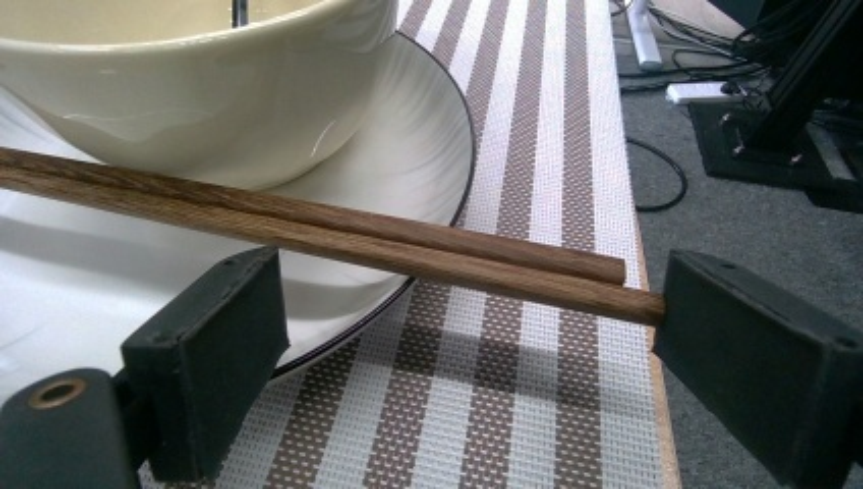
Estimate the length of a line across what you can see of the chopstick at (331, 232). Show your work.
Actual size ≈ 1.1 cm
Edge pixels: (326, 258), (336, 208)
Size in the image = √((336 - 326)² + (258 - 208)²) = 51 px
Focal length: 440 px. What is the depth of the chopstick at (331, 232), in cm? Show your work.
Distance from the camera = focal length × actual size / size in the image = 440 × 1.1 / 51 = 9.5 cm
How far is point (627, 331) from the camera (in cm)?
13.1
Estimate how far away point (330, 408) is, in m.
0.115
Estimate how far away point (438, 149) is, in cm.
15.1
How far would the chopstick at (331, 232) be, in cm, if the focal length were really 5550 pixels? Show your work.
Distance from the camera = focal length × actual size / size in the image = 5550 × 1.1 / 51 = 119.7 cm
